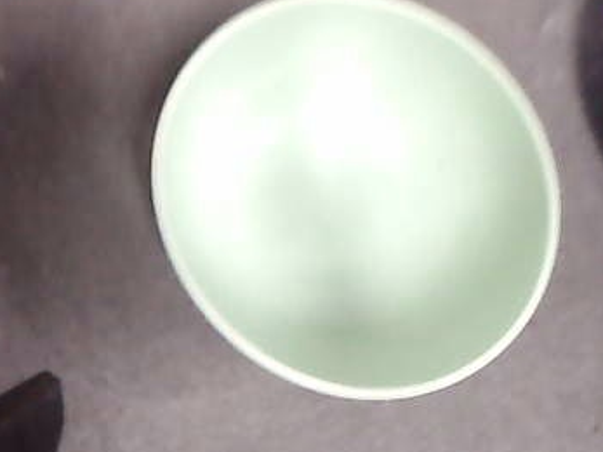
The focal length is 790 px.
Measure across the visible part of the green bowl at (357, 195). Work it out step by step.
Actual span: about 13.6 cm
Edge pixels: (153, 193), (558, 193)
Span in the image = 558 - 153 = 405 px
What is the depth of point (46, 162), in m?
0.277
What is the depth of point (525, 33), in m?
0.358
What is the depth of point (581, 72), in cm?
36.2
